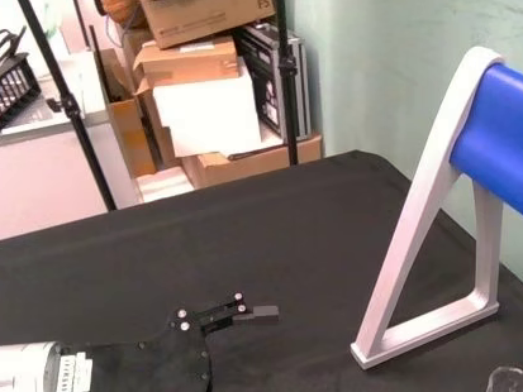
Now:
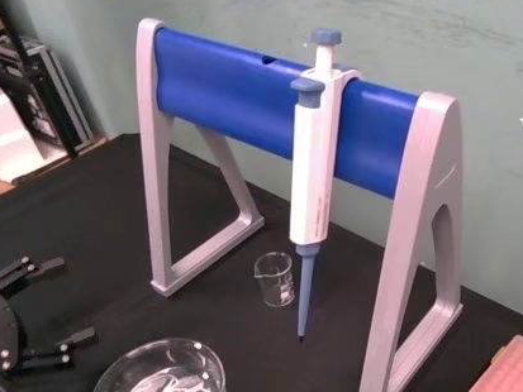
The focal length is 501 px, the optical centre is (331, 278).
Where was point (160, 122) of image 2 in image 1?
[443, 177]
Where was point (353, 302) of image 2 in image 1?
out of view
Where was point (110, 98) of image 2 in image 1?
[341, 100]
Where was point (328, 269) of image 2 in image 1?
out of view
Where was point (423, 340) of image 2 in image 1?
out of view
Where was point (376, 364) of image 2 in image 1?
out of view
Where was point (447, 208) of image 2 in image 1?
out of view
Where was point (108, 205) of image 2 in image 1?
[324, 229]
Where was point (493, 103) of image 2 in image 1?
out of view
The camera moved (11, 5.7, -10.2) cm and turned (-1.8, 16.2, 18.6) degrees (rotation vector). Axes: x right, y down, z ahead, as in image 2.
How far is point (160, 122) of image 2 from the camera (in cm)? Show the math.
In image 1: (443, 177)
Lens distortion: small
With the camera's turn undone = (443, 177) rotated by (1.8, -16.2, -18.6) degrees = (262, 155)
Parallax in x = 262 - 160 = 102 px
Pixels from centre = 262 - 331 = -69 px
Depth = (focal length × move right - pixels from centre × move ahead) / parallax = (501 × 11 - (-69) × (-10.2)) / 102 = (5511 - 703.8) / 102 = 4807.2 / 102 = 47.1 cm
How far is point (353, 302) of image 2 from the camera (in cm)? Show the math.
In image 1: out of view, so can't triangulate
Depth by eye ≈ 55.1 cm
